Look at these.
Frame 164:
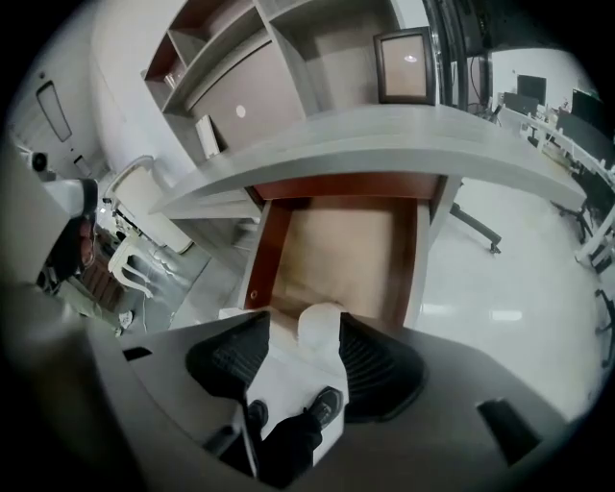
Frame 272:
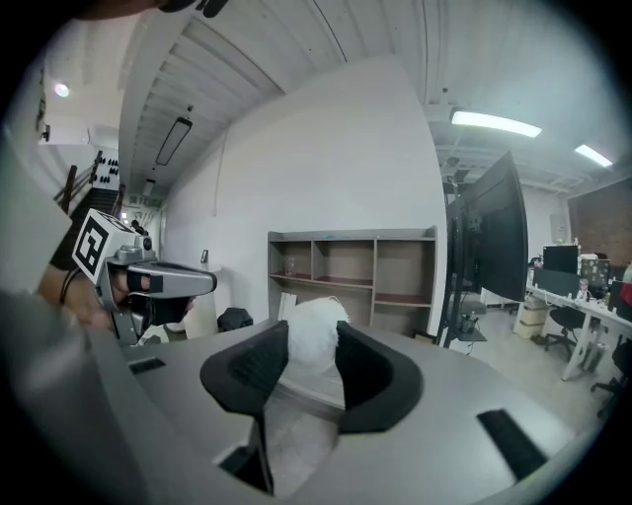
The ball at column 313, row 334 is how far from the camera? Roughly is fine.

9 centimetres.

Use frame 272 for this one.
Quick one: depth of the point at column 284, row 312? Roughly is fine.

97 centimetres.

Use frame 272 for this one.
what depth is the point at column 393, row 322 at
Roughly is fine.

70 centimetres.

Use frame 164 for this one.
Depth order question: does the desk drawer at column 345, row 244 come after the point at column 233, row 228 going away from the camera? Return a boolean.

False

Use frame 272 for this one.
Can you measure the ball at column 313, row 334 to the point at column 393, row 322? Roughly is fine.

80 centimetres.

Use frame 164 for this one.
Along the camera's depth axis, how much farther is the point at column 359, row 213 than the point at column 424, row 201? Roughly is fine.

8 centimetres.

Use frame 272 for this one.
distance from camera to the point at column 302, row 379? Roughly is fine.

47 centimetres.

